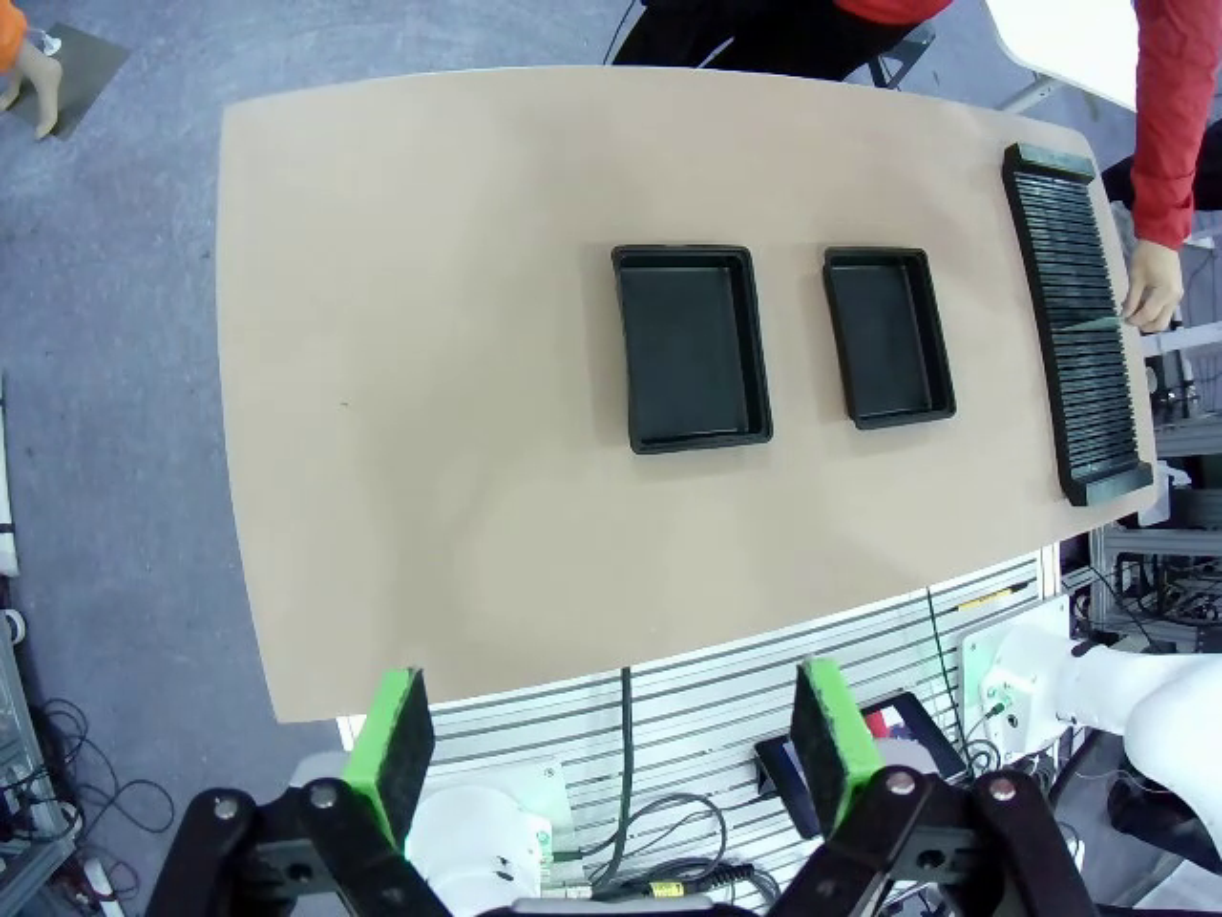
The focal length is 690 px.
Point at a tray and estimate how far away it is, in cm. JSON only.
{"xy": [697, 383], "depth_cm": 64.6}
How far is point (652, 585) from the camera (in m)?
0.63
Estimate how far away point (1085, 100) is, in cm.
212.8
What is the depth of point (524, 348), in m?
0.61
